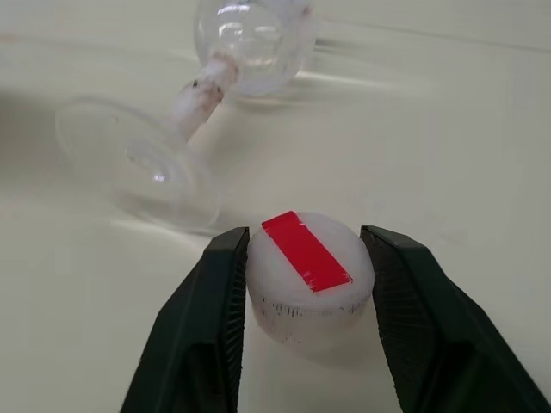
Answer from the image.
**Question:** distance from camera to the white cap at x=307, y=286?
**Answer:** approximately 8cm

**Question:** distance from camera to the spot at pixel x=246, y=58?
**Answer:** approximately 19cm

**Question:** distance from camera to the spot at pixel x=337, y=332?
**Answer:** approximately 8cm

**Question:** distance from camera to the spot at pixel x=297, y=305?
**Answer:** approximately 8cm

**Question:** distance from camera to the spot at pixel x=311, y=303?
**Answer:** approximately 8cm

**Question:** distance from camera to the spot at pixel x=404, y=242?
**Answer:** approximately 8cm

